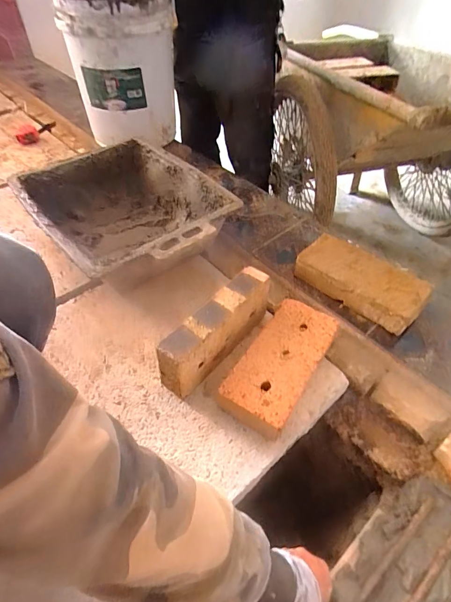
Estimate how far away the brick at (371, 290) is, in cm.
69.6
